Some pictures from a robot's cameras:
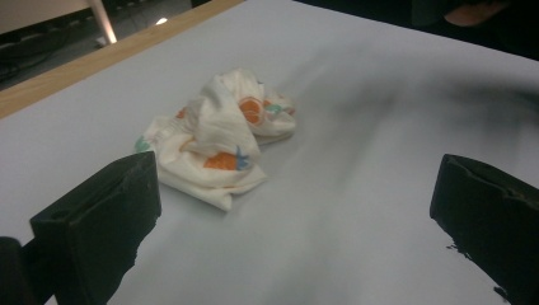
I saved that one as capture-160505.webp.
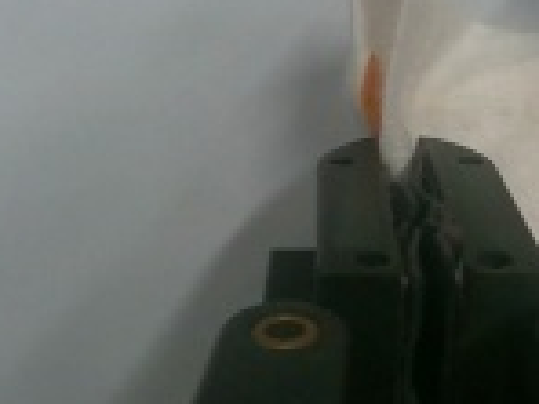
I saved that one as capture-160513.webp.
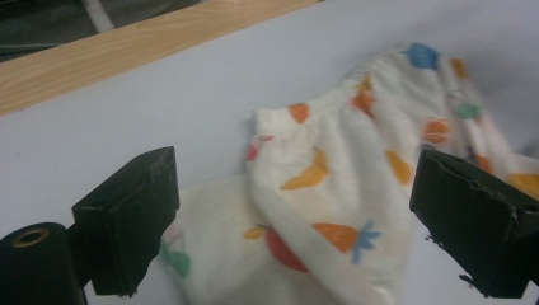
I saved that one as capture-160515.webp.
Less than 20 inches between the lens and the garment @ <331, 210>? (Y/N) Y
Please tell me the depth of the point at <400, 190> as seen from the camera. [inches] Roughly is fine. Around 7 inches
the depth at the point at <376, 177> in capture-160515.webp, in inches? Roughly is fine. Around 8 inches
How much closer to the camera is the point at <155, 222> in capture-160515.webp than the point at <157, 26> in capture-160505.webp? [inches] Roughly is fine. 17 inches
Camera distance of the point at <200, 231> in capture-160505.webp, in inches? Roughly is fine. Around 8 inches
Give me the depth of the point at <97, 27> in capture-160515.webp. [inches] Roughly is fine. Around 52 inches
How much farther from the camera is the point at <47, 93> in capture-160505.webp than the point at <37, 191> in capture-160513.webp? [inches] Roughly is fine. 10 inches
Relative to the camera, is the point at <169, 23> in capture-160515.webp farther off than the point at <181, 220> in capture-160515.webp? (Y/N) Y
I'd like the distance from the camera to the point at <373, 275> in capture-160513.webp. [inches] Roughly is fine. Around 3 inches
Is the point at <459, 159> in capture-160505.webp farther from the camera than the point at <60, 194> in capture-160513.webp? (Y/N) N
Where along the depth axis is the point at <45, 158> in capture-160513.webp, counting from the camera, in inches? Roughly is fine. Around 5 inches
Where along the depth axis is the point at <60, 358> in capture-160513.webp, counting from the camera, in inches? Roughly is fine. Around 4 inches
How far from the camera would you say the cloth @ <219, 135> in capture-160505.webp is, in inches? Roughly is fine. Around 9 inches
